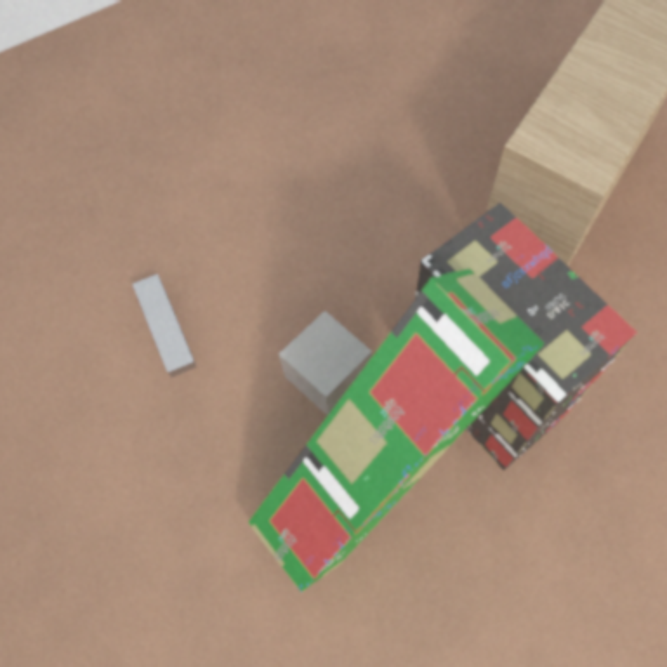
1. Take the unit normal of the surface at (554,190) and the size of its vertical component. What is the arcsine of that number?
about 0°
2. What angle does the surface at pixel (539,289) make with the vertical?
about 90°
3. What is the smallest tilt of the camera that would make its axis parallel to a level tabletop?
about 66°
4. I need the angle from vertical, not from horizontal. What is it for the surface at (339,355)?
about 90°
